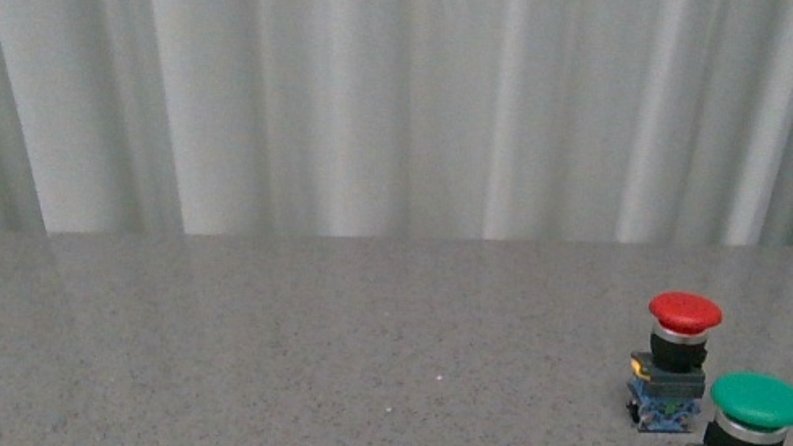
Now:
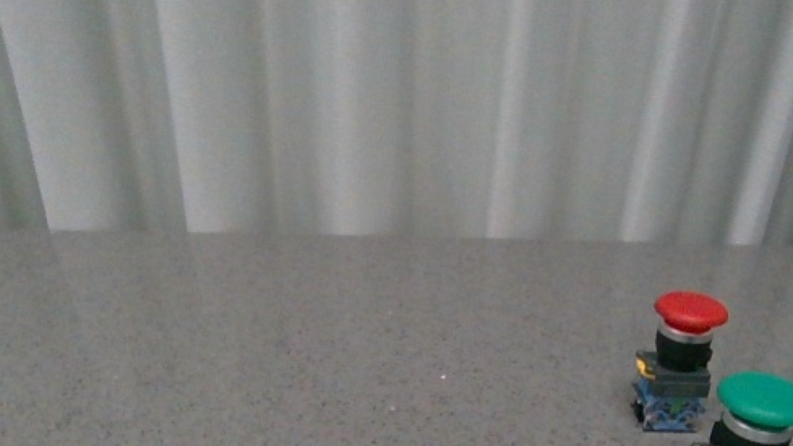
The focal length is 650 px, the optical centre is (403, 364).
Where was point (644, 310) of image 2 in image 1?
[640, 311]
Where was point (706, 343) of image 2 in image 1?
[700, 343]
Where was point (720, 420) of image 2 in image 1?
[714, 421]
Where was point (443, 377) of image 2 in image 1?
[439, 378]
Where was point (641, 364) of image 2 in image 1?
[636, 364]
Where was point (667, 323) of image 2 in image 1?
[662, 324]
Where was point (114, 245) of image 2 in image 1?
[111, 247]
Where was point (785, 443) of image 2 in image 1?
[779, 443]
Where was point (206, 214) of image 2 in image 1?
[203, 216]
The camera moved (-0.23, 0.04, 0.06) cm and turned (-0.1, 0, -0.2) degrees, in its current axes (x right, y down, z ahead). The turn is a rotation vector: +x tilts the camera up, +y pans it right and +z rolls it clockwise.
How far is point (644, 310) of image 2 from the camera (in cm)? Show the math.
Same point in image 1: (640, 311)
Lens distortion: small
Corrected for the turn = (640, 311) rotated by (0.1, 0, 0.2) degrees = (640, 311)
Disparity in x = 640 − 644 = -4 px, too small to triangulate
Depth ≈ 52.2 cm
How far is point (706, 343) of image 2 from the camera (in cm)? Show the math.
Same point in image 1: (700, 343)
Lens distortion: small
Corrected for the turn = (700, 343) rotated by (0.1, 0, 0.2) degrees = (700, 343)
Disparity in x = 700 − 706 = -6 px, too small to triangulate
Depth ≈ 34.6 cm
